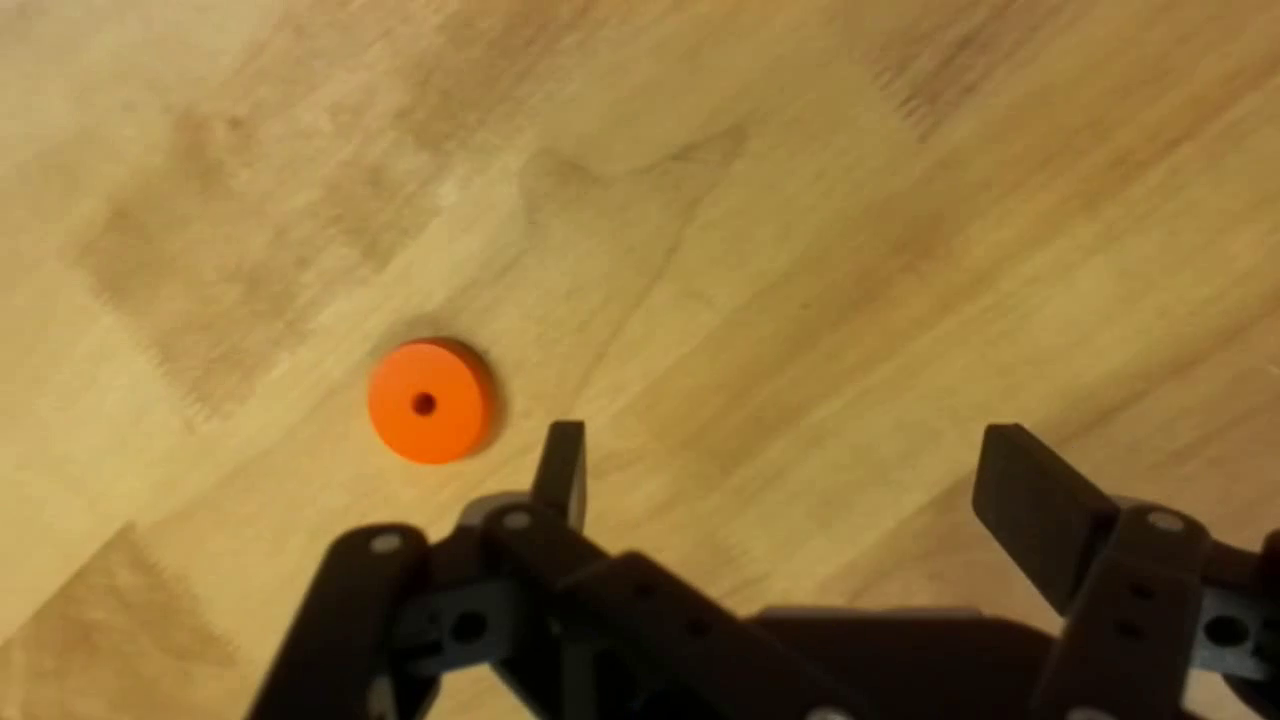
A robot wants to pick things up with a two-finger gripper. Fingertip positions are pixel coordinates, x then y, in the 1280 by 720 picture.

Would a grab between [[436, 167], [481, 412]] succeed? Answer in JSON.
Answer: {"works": false, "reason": "finger_hits_object"}

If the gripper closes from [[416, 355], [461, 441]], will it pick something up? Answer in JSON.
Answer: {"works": false, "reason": "too_narrow"}

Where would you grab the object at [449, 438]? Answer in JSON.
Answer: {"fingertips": [[394, 309], [482, 486]]}

